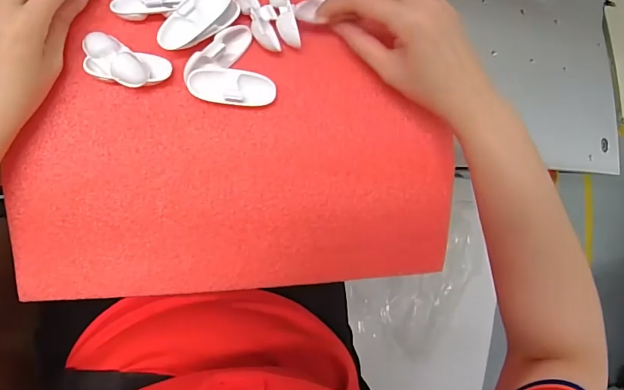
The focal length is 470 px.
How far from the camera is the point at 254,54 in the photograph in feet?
1.060

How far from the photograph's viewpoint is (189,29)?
29.5cm

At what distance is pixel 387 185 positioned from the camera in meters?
0.358

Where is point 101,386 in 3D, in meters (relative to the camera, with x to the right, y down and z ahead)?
(-0.170, 0.158, 0.334)

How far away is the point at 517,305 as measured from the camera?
32.1 centimetres

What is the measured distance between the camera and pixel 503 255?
1.071 ft

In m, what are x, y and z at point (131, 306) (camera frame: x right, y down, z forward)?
(-0.167, 0.103, 0.404)

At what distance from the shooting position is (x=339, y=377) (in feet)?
1.270

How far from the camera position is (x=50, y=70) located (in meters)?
0.266

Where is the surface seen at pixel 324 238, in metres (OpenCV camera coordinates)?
(0.009, 0.032, 0.351)

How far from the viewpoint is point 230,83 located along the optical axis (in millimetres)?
308

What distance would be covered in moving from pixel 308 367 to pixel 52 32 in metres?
0.325

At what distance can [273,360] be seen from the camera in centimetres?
37.0

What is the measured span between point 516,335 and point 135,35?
0.354m
